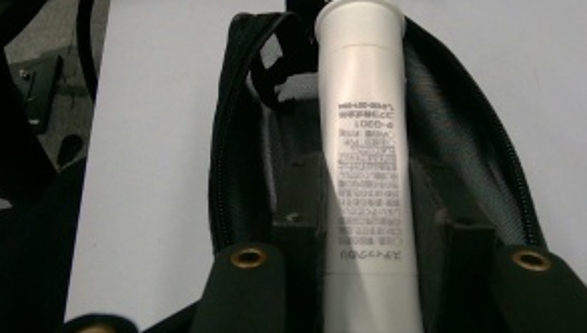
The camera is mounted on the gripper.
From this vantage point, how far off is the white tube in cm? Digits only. 10.2
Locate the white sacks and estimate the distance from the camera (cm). Not in this picture.
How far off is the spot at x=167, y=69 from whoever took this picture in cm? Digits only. 25.5
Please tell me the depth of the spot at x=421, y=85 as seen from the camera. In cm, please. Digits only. 15.1
